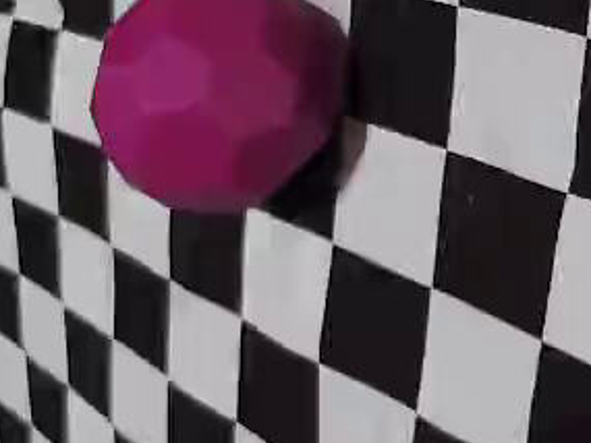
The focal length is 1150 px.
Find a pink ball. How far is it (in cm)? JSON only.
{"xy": [216, 98], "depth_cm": 13.8}
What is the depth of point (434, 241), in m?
0.154
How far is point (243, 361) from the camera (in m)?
0.192
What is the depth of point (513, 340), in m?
0.149
